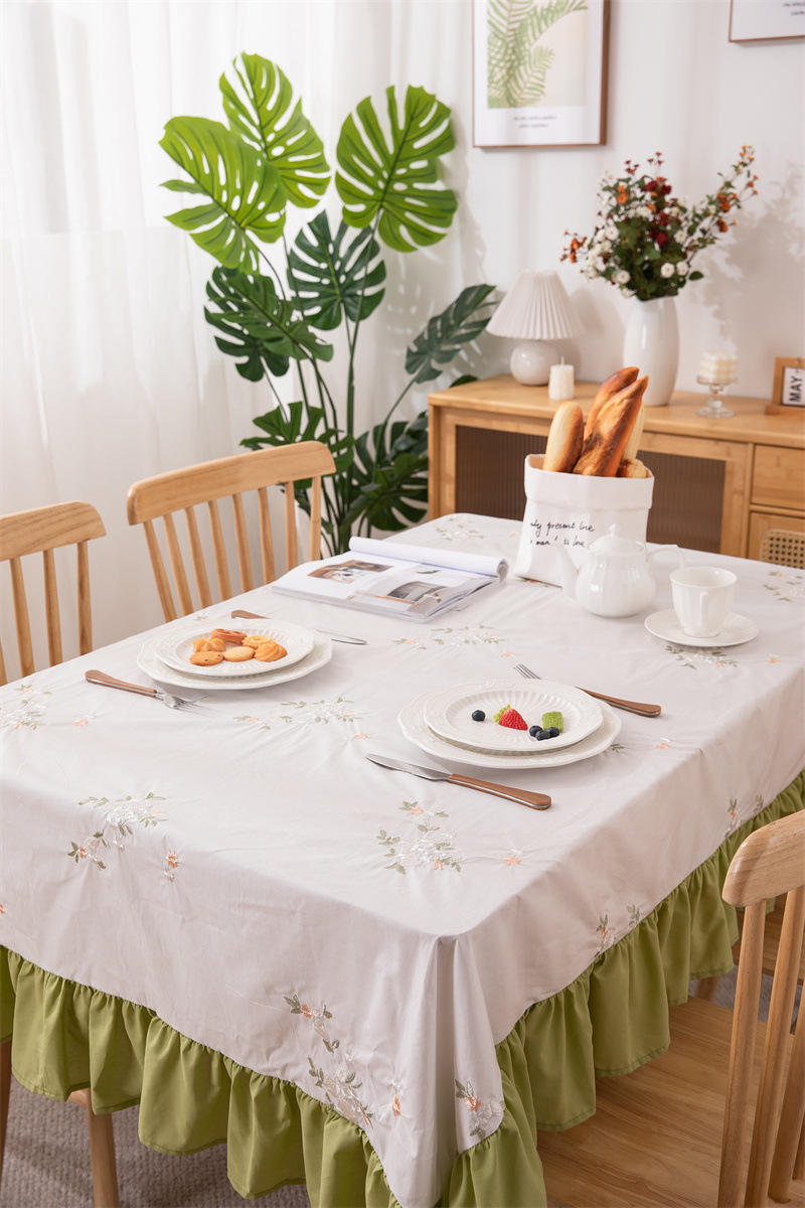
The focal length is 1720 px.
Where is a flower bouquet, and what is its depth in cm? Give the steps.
Location: (657, 229)
Opposite edges: (582, 267), (754, 175)
Apparent size = √((754 - 582)² + (267 - 175)²) = 195 px
Actual size ≈ 41.7 cm
Distance = focal length × actual size / apparent size = 1720 × 41.7 / 195 = 367.8 cm
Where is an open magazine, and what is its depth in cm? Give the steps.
Location: (394, 578)
Opposite edges: (272, 585), (503, 578)
Apparent size = √((503 - 272)² + (585 - 578)²) = 231 px
Actual size ≈ 34.7 cm
Distance = focal length × actual size / apparent size = 1720 × 34.7 / 231 = 258.4 cm
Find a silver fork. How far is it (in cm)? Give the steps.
Location: (601, 697)
Opposite edges: (514, 668), (659, 714)
Apparent size = √((659 - 514)² + (714 - 668)²) = 152 px
Actual size ≈ 18.5 cm
Distance = focal length × actual size / apparent size = 1720 × 18.5 / 152 = 209.3 cm
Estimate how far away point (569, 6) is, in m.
3.897
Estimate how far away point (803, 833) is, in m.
1.681
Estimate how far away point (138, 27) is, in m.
3.717
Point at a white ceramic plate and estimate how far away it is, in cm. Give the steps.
Location: (501, 757)
Opposite edges: (403, 731), (607, 745)
Apparent size = √((607 - 403)² + (745 - 731)²) = 204 px
Actual size ≈ 23.9 cm
Distance = focal length × actual size / apparent size = 1720 × 23.9 / 204 = 201.5 cm
